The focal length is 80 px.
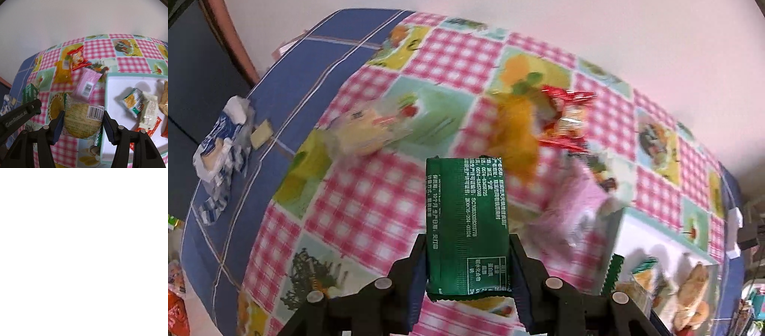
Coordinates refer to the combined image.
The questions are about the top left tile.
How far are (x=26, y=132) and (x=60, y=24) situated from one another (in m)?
0.444

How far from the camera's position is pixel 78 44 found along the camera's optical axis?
0.350m

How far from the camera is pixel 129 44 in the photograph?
0.901 ft

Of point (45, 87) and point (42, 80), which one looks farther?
point (42, 80)

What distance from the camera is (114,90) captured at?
0.691 ft

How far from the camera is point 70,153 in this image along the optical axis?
0.515 feet

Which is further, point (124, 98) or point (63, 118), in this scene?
point (124, 98)

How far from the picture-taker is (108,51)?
288mm

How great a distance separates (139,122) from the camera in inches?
5.05

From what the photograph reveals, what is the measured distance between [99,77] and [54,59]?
9.86 inches

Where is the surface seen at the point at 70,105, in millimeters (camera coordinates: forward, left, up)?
(100, 17, -28)

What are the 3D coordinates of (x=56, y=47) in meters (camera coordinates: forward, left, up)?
(0.399, 0.155, 0.209)

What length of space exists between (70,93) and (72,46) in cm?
23.8

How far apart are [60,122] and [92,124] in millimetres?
39

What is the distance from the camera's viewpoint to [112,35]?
32.3cm

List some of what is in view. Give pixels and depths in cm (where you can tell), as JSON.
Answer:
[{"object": "orange packet", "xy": [61, 73], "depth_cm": 24.0}, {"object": "green-and-yellow packet", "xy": [132, 102], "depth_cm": 15.7}, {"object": "red-wrapped sweet", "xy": [77, 58], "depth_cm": 25.3}, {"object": "white tray", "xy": [118, 85], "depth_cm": 21.3}, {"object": "clear-wrapped round biscuit", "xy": [82, 122]}, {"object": "pink packet", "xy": [87, 83], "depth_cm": 21.1}]

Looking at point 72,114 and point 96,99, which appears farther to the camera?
point 96,99

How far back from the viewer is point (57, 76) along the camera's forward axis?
0.786 ft
